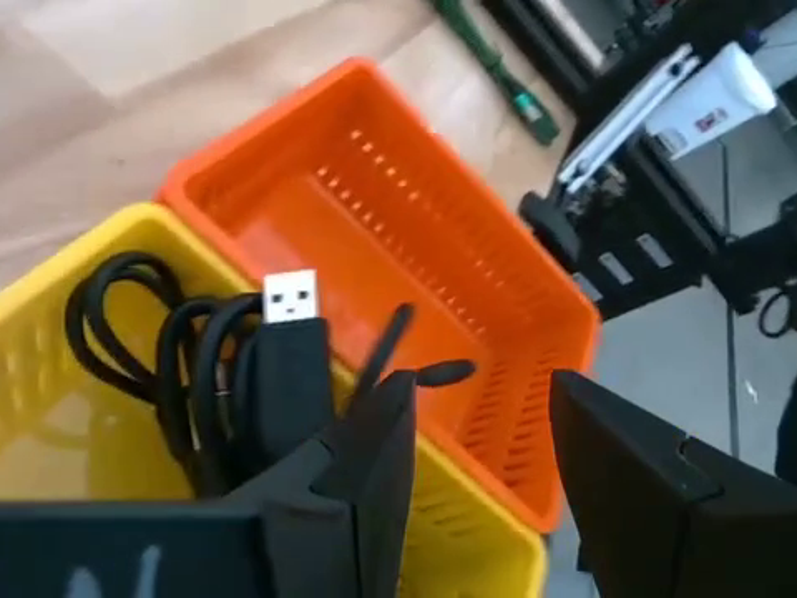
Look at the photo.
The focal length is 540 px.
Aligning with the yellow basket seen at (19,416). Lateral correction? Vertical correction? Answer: 12.1 cm left / 2.0 cm down.
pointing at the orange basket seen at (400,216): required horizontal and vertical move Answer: 2.8 cm left / 0.8 cm up.
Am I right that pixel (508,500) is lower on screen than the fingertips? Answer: Yes.
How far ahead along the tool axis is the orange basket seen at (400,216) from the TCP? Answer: 15.2 cm.
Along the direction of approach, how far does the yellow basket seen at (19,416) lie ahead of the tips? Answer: 2.5 cm.
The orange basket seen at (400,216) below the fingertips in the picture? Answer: No.
